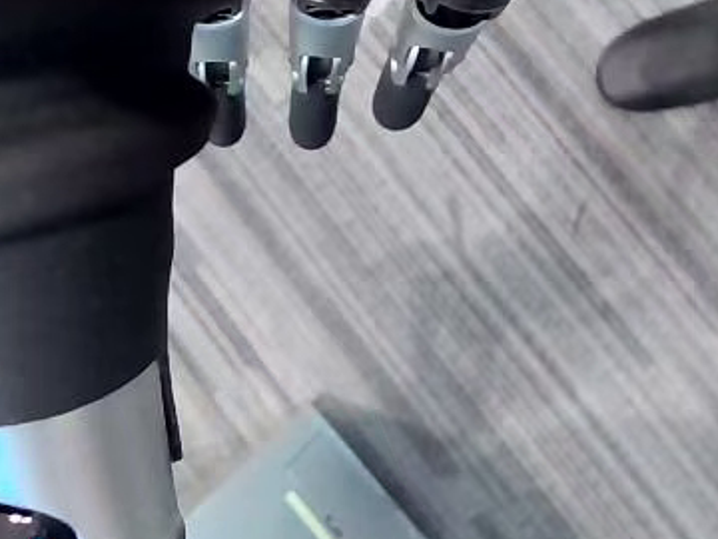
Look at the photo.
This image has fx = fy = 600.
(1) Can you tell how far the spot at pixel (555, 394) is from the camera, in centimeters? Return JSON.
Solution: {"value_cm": 62.2}
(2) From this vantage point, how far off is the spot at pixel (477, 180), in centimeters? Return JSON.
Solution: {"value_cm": 60.9}
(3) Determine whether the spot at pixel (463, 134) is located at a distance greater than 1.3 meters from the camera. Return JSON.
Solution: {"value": false}
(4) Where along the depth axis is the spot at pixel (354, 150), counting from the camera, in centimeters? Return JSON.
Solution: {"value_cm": 63.6}
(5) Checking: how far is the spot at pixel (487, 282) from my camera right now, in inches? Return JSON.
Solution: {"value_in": 24.5}
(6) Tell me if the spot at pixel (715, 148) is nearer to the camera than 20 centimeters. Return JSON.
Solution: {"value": false}
